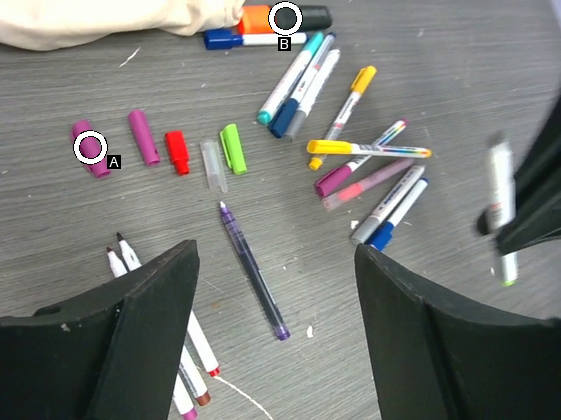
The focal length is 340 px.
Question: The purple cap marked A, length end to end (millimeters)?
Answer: 42

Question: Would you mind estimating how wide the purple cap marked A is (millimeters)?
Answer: 16

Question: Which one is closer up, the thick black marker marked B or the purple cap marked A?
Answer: purple cap

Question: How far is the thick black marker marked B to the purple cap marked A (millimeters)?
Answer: 214

